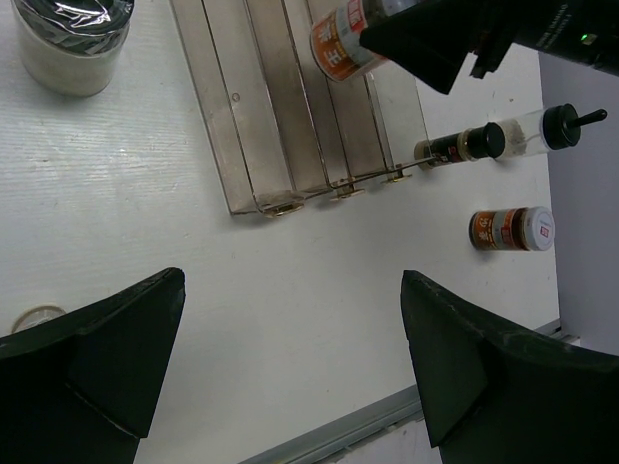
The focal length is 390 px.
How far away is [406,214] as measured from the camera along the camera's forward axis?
1.708ft

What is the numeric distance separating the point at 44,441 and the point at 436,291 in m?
0.10

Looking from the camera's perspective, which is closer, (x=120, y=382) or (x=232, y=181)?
(x=120, y=382)

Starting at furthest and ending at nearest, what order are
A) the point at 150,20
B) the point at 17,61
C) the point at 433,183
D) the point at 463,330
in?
the point at 433,183, the point at 150,20, the point at 17,61, the point at 463,330

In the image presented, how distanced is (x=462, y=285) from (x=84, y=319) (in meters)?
0.57

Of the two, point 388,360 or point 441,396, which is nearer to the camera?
point 441,396

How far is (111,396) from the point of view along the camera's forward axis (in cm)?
9.5

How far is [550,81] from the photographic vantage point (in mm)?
771

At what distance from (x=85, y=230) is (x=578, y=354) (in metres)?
0.33

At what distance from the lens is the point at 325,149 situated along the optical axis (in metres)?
0.45

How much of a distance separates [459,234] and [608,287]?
382 millimetres

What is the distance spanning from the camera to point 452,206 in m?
0.57

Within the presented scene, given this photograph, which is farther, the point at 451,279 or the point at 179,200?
the point at 451,279

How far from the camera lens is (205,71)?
1.218 feet

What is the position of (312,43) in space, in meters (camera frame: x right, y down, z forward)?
(0.002, -0.163, 0.338)

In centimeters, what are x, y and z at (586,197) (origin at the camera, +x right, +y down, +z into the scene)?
(52.4, -6.5, 74.2)

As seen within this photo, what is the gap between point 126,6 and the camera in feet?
0.76

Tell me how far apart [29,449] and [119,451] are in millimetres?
34

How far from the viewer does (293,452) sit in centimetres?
41.5

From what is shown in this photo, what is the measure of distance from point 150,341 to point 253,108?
32.3 cm

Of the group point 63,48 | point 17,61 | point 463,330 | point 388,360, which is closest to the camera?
point 463,330

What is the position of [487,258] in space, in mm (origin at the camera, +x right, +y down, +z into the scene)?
(281, 42, 620)

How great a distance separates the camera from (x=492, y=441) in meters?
0.08
